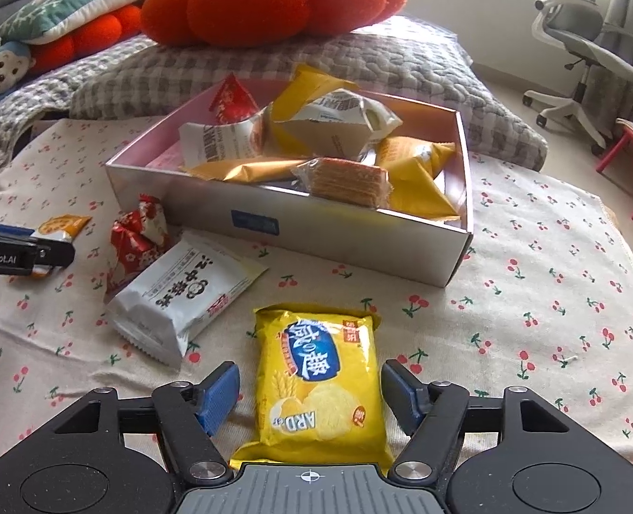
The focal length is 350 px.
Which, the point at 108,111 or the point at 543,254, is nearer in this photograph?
the point at 543,254

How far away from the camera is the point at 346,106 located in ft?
0.769

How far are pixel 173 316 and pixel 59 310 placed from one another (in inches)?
4.05

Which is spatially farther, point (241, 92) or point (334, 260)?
point (241, 92)

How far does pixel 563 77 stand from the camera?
158.0 cm

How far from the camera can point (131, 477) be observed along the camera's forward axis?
1.85 inches

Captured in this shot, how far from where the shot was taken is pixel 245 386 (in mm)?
159

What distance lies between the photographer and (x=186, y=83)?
1.216ft

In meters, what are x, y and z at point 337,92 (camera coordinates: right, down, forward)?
(0.016, -0.127, 0.249)

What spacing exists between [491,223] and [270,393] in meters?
0.225

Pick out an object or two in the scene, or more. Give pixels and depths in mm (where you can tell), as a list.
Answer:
- office chair (583, 37)
- white packet (183, 297): 177 mm
- yellow cracker packet (318, 372): 125 mm
- white snack box (310, 231): 208 mm

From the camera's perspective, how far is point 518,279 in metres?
0.217

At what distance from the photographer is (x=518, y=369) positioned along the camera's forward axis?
16.8 cm

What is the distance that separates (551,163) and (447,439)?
139.2cm

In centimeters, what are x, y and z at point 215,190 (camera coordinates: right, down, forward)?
(-6.1, -4.1, 20.5)

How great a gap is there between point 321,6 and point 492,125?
0.229m

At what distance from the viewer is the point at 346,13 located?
0.334m
